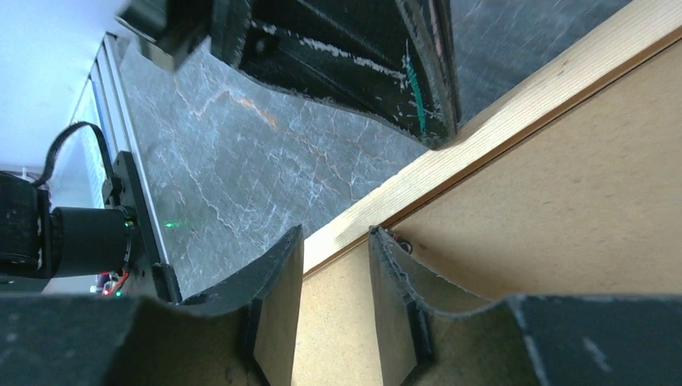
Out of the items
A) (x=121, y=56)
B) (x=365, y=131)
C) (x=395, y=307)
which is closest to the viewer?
(x=395, y=307)

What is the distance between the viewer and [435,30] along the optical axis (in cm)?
9.5

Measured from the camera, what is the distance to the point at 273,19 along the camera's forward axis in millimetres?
98

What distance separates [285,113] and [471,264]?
14.8 centimetres

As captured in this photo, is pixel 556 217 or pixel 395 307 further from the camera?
pixel 556 217

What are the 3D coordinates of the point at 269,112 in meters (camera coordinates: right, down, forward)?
(-0.048, -0.056, 0.236)

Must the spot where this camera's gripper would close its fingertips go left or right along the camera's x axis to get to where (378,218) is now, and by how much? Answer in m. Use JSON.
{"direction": "right", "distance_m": 0.019}

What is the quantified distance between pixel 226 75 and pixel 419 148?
0.601ft

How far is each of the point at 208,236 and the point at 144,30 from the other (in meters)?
0.20

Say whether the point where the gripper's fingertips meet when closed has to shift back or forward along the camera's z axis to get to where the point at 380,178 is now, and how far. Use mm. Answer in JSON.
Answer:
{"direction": "forward", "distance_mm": 23}

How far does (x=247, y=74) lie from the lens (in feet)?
0.37

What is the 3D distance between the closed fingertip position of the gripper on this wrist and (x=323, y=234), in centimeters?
2.7

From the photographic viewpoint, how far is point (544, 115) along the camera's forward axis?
0.11 m

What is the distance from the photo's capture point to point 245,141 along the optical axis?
0.817ft

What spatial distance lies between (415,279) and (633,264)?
0.232 ft

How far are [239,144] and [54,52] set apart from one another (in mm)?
412

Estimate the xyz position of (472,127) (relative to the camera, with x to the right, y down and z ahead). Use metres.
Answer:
(0.050, -0.025, 0.129)

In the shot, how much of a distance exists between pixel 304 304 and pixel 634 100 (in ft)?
0.53

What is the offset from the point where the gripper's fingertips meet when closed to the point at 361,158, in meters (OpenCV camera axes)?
(0.013, -0.035, 0.033)

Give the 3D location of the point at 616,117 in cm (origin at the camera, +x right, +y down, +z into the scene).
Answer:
(8.7, -2.4, 10.8)

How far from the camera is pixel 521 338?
31 mm

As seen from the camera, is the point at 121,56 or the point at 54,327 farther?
the point at 121,56

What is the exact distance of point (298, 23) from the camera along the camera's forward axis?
9.9cm

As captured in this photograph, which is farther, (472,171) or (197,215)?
(197,215)

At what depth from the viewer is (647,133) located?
104 millimetres

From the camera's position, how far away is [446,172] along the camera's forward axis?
0.445 ft

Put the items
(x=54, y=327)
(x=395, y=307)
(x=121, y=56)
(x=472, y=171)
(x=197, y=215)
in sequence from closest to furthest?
(x=54, y=327) < (x=395, y=307) < (x=472, y=171) < (x=197, y=215) < (x=121, y=56)
